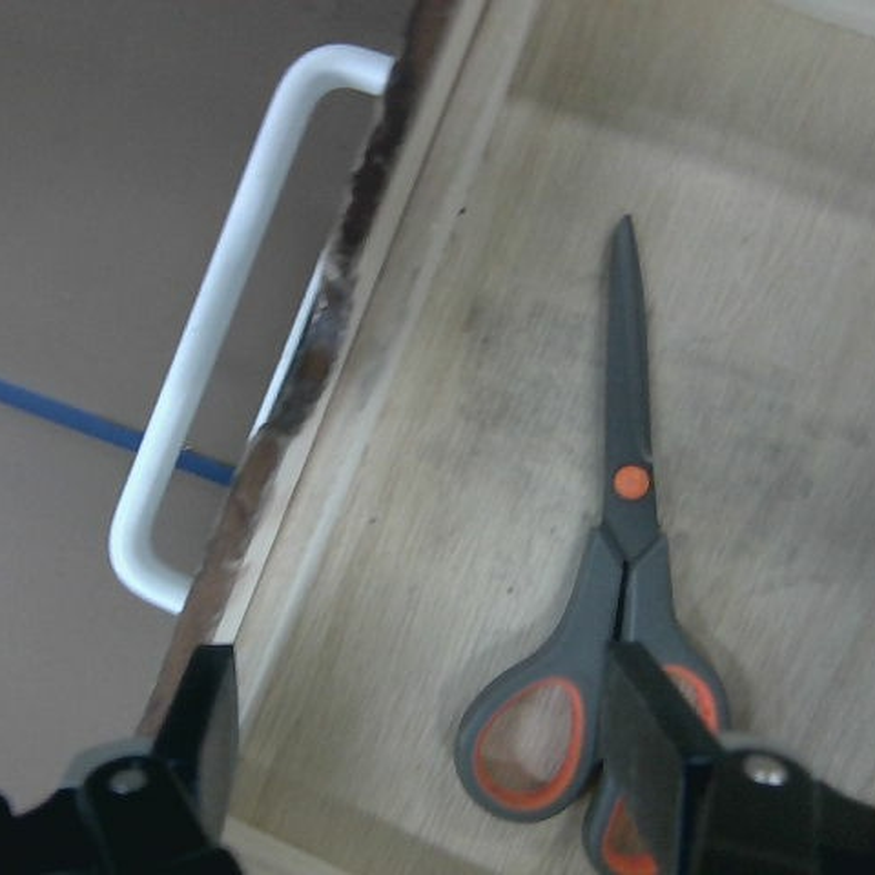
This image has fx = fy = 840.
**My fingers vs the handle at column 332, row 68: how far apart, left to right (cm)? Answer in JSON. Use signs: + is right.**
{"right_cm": -1.7}

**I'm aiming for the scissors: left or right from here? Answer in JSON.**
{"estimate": "right"}

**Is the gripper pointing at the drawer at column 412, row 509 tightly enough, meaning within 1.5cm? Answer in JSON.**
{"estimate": false}

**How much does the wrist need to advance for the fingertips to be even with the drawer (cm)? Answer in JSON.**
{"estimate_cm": 9.8}

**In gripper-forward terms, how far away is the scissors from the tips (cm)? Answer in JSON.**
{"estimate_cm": 7.5}

